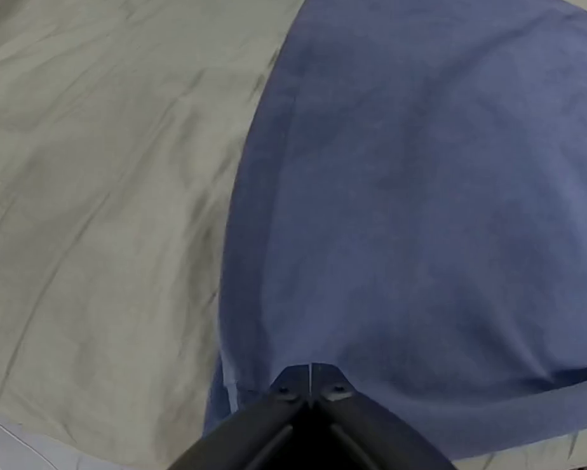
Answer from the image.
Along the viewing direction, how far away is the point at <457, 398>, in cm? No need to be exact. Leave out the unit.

14

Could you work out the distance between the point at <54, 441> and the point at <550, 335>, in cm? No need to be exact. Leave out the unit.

23

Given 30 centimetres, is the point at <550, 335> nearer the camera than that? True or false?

True

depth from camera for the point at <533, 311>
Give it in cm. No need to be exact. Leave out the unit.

15

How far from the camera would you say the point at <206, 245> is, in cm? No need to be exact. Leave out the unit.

15

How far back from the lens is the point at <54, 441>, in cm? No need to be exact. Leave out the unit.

12

